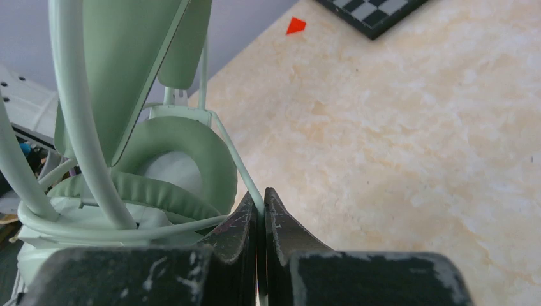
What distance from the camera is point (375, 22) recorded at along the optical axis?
1.558 ft

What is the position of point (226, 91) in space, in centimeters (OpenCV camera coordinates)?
(-10.4, -14.7, 64.1)

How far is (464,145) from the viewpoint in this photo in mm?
329

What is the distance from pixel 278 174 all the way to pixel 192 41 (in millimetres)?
288

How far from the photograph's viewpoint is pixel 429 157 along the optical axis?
344 mm

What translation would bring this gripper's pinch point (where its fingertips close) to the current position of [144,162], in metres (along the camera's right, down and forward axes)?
(-0.089, -0.015, 0.054)

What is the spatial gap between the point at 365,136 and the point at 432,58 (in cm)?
15.6

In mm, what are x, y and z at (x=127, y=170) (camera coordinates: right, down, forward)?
(-103, 11, 196)

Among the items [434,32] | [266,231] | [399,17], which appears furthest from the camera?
[399,17]

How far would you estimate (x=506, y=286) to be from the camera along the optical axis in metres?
0.254

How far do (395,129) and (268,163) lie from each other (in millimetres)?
205

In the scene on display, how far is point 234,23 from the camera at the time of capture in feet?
2.290

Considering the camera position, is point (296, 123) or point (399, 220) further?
point (296, 123)

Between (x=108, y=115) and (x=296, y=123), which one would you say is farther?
(x=296, y=123)

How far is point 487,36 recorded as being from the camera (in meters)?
0.382

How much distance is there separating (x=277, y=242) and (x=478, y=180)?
1.062ft

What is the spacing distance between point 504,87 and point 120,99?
0.424 m

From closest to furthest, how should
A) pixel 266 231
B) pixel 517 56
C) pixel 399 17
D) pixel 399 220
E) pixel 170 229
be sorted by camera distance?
1. pixel 266 231
2. pixel 170 229
3. pixel 399 220
4. pixel 517 56
5. pixel 399 17

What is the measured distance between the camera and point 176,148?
0.665 feet

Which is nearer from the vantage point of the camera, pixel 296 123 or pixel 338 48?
pixel 296 123

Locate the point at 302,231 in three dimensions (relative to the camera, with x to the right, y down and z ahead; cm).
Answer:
(1.0, 2.5, 8.9)

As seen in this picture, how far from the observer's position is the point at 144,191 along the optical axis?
0.139 m

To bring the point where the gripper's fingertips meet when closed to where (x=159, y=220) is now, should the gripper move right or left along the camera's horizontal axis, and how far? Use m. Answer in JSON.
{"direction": "left", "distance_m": 0.047}

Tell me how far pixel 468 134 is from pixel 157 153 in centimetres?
35.1

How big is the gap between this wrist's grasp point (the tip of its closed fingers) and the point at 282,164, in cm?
30.7

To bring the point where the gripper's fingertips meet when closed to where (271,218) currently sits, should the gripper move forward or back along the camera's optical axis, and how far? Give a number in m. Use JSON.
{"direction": "back", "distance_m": 0.050}

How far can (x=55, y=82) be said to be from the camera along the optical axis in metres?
0.629
